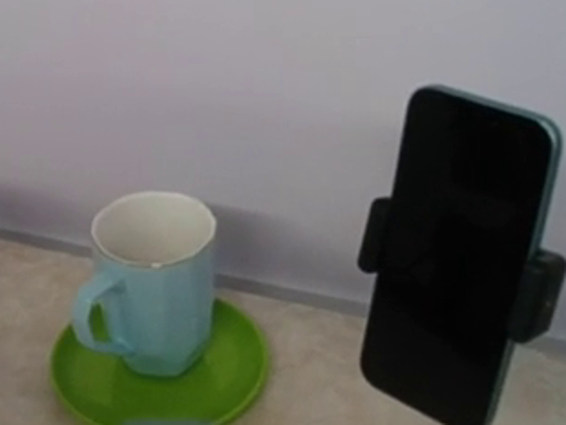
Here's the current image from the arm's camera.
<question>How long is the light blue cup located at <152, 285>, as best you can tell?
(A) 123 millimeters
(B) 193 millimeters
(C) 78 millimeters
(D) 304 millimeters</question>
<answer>(A) 123 millimeters</answer>
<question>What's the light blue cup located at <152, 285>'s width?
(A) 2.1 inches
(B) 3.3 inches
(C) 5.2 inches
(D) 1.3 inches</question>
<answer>(B) 3.3 inches</answer>
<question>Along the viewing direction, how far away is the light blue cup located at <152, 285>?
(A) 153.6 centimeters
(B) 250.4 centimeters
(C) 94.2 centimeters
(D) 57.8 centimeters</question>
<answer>(D) 57.8 centimeters</answer>
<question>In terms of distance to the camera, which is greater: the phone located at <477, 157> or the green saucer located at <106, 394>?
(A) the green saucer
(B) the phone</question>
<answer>(A) the green saucer</answer>
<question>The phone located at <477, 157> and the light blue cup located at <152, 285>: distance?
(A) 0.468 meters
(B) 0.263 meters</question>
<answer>(B) 0.263 meters</answer>
